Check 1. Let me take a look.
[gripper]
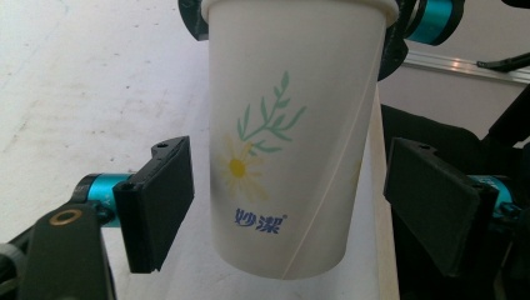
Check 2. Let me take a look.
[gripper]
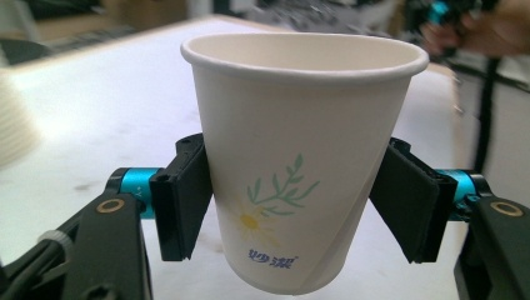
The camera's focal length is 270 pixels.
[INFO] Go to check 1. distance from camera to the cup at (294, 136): 7.3 cm
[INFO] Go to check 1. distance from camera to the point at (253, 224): 8.3 cm
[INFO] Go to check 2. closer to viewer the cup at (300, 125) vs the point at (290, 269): the cup at (300, 125)
